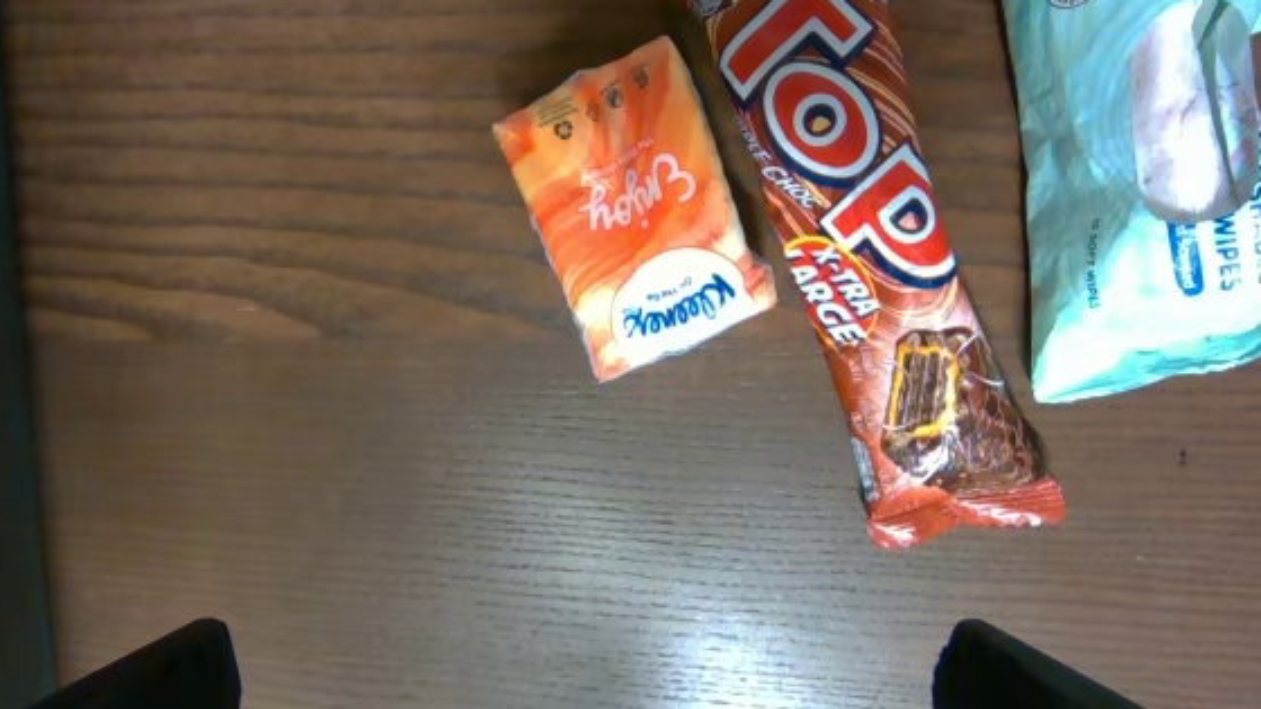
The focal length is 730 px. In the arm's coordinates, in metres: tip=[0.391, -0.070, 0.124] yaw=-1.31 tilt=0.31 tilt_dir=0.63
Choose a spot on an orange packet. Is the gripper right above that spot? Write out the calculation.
Orange packet: pixel (611, 154)
Spot straight below the gripper: (631, 441)
Error right in the image ~ -0.005 m
Error up in the image ~ 0.080 m
Image right, in the arm's axes = (cos(yaw), sin(yaw)) = (cos(-1.31), sin(-1.31)) = (0.258, -0.966)
Image up, in the arm's axes = (-sin(yaw), cos(yaw)) = (0.966, 0.258)
Move = error right * image right + error up * image up = -0.005 * (0.258, -0.966) + 0.080 * (0.966, 0.258) = (0.076, 0.025) m
Goal = tip + move = (0.391, -0.070) + (0.076, 0.025) = (0.467, -0.045) m
Length of the move = sqrt(0.076**2 + 0.025**2) = 0.080 m
Lined up (within 0.02 m)? 0.080 >= 0.02, so no
